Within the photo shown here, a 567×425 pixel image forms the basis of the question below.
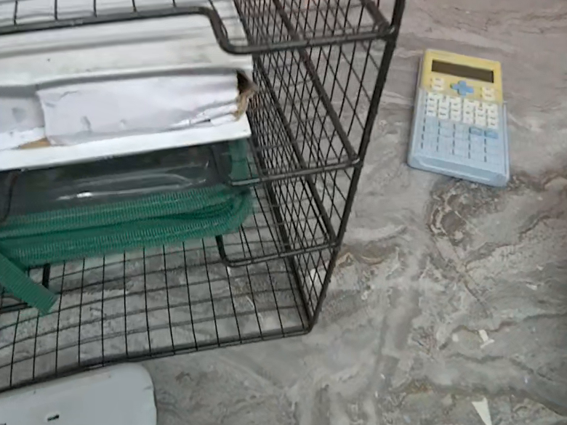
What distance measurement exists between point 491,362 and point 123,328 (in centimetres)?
23.9

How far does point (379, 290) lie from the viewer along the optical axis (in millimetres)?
353

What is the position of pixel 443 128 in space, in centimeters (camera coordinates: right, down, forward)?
(13.7, -6.9, 43.6)

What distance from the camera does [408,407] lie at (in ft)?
1.00

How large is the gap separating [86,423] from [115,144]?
0.15 meters

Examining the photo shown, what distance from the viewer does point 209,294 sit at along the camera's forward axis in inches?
13.34

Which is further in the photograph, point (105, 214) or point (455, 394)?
point (455, 394)

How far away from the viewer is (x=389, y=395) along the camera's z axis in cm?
30.9

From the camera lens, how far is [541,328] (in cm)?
34.5

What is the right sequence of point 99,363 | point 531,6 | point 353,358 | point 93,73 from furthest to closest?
point 531,6 → point 353,358 → point 99,363 → point 93,73

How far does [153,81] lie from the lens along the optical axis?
0.19m

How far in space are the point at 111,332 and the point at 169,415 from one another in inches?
2.59

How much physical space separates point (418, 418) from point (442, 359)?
41 mm

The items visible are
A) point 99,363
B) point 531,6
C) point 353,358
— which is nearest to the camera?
point 99,363

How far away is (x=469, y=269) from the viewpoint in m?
0.37

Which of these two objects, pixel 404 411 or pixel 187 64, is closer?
pixel 187 64

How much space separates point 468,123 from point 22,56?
37.1 cm

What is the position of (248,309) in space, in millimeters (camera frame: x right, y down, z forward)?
(-26, 61, 335)

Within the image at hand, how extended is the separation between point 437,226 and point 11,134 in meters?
0.31

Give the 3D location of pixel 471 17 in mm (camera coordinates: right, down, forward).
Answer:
(218, -215, 588)

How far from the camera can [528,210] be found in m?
0.41

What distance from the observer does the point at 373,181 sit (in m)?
0.41
